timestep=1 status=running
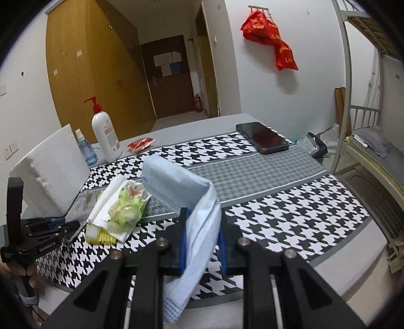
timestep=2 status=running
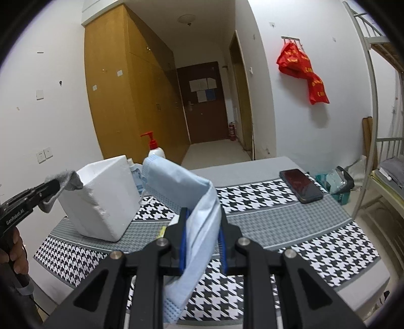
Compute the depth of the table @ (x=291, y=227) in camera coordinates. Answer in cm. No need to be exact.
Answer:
27cm
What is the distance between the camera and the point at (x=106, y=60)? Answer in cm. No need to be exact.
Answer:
108cm
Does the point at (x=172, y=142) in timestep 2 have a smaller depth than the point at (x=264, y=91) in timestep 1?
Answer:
no
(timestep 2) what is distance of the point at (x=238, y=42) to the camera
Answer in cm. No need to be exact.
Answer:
152cm
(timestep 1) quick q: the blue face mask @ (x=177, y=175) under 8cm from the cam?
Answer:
no
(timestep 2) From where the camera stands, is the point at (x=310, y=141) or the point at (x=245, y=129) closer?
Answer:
the point at (x=310, y=141)
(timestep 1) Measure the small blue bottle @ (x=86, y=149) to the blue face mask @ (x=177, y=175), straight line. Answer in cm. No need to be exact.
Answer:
45cm
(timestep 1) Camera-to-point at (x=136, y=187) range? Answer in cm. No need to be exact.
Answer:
23cm
